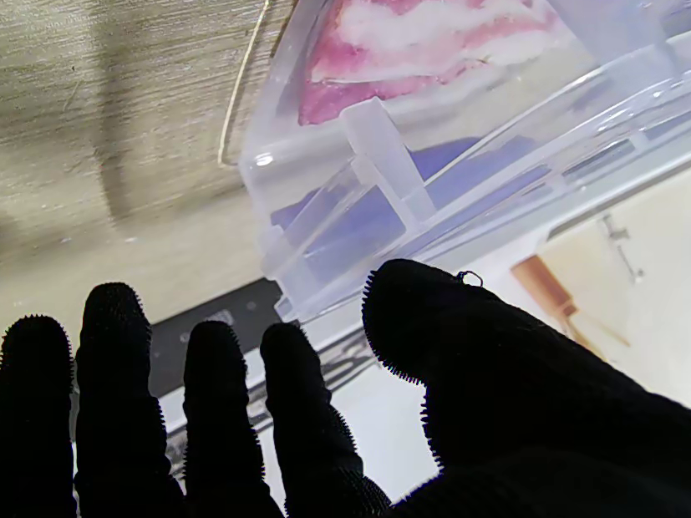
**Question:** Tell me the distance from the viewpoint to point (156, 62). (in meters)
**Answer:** 0.11 meters.

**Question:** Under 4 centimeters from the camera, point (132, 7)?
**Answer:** no

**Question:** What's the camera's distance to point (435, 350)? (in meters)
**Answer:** Estimated at 0.08 meters.

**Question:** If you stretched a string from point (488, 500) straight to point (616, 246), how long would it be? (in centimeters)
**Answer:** I get 77 centimeters.

